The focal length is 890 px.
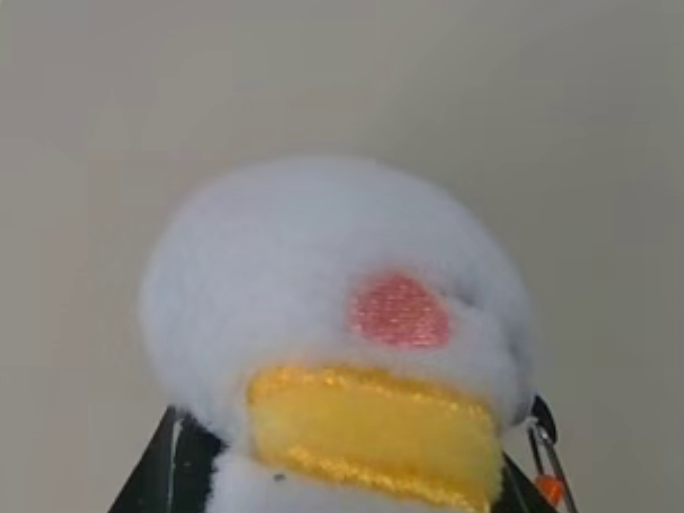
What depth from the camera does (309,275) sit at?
73 mm

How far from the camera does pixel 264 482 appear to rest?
0.204 feet

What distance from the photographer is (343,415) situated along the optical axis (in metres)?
0.064

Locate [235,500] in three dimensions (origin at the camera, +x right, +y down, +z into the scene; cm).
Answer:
(-0.8, 1.7, 6.2)

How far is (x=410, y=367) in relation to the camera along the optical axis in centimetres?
6.7

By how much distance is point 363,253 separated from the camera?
7.6 centimetres

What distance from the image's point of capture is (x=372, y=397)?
65 mm

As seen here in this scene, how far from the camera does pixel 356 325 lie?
0.069 meters

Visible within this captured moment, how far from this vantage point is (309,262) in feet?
0.245

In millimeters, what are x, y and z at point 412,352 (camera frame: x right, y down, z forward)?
(5, 7, 68)

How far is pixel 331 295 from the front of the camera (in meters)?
0.071
